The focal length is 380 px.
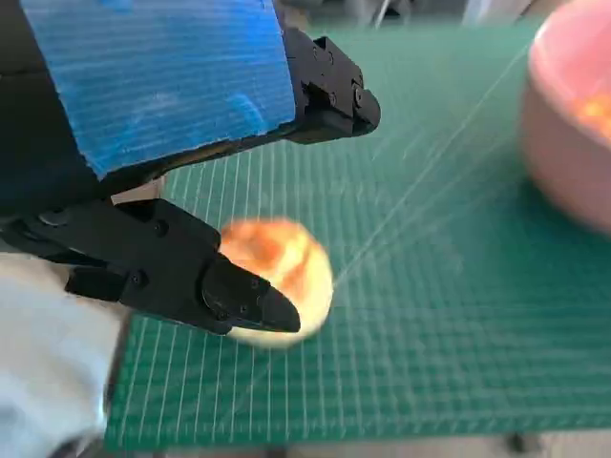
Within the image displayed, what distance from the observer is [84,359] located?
0.219 m

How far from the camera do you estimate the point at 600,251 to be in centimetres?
26.5

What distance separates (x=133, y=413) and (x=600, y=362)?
26.9 centimetres

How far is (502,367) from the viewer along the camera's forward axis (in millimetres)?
217

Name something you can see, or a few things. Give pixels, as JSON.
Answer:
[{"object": "blue tape", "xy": [162, 75]}]

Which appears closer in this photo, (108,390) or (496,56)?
(108,390)

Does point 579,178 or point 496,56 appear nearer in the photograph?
point 579,178

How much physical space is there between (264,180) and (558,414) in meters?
0.245

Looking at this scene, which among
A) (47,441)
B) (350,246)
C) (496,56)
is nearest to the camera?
(47,441)

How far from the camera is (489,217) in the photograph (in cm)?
28.5

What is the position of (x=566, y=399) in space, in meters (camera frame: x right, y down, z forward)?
(0.146, 0.093, 0.206)

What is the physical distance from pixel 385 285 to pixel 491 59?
324 mm

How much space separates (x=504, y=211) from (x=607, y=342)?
0.355 ft

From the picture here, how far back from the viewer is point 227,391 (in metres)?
0.208

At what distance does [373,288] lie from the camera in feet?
0.817

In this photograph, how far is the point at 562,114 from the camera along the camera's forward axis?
192mm

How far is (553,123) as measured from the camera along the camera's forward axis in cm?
20.1

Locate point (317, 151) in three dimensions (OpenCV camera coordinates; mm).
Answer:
(12, -70, 328)
